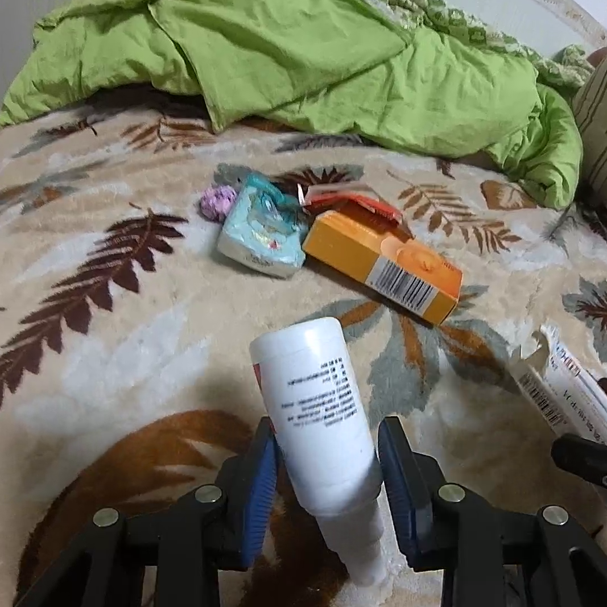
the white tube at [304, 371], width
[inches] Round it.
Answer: 1 in.
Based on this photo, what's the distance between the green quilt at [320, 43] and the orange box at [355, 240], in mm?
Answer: 373 mm.
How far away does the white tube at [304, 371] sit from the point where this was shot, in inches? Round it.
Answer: 4 in.
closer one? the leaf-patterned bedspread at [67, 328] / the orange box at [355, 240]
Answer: The leaf-patterned bedspread.
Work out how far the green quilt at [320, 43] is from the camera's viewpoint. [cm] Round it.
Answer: 35 cm.
